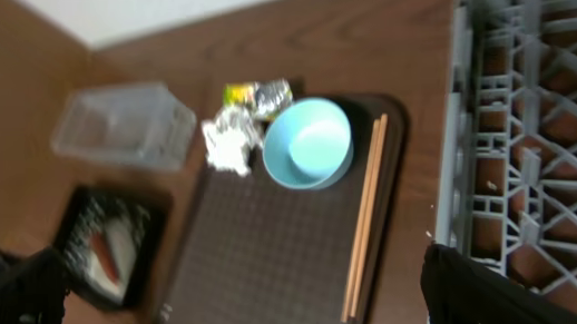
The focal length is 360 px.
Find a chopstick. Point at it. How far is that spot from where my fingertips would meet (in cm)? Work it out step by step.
Where the fingertips would meet: at (235, 278), depth ≈ 9.5 cm
Chopstick: at (357, 267), depth ≈ 40.2 cm
Ahead = object depth - fingertip depth = 40.2 - 9.5 = 30.7 cm
Right of the fingertips ≈ 13.5 cm
Down from the fingertips ≈ 10.2 cm
Total distance = √(ahead² + right² + down²) = √(30.7² + 13.5² + 10.2²) = 35.1 cm
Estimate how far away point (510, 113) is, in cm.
36.3
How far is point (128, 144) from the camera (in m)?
0.756
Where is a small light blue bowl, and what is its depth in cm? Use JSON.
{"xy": [307, 154], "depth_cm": 49.5}
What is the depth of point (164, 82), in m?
0.777
